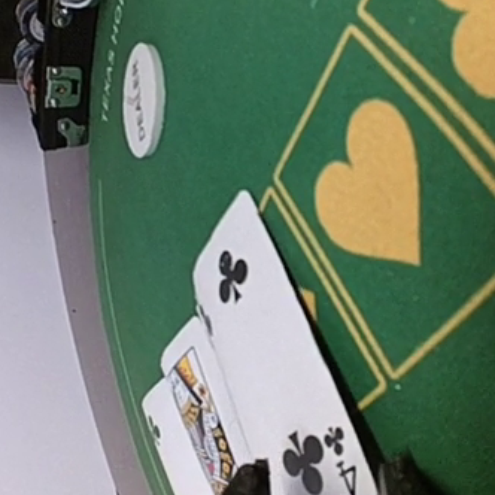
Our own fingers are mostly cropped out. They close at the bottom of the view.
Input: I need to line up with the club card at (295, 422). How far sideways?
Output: Left by 0.7 centimetres
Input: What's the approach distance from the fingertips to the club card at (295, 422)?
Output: 2.4 centimetres
